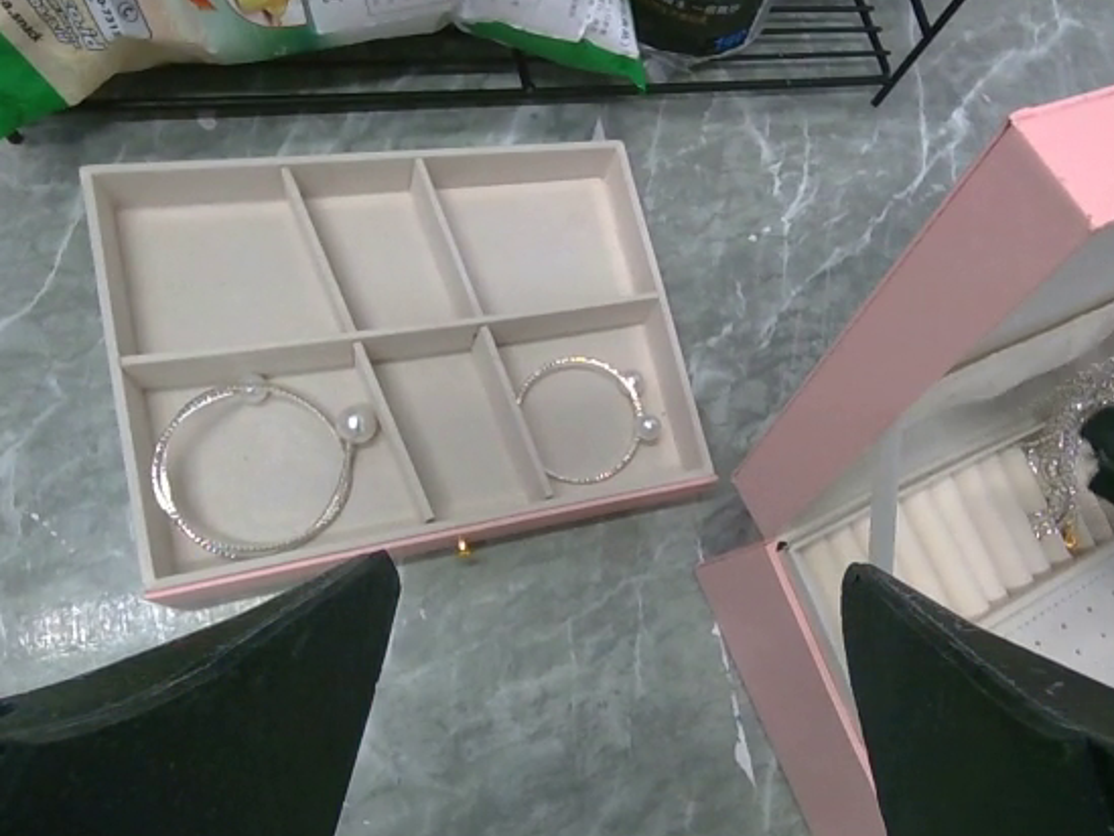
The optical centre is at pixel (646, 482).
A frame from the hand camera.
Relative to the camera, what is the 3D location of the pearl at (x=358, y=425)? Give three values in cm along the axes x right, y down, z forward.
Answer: (-11.7, -2.3, 32.1)
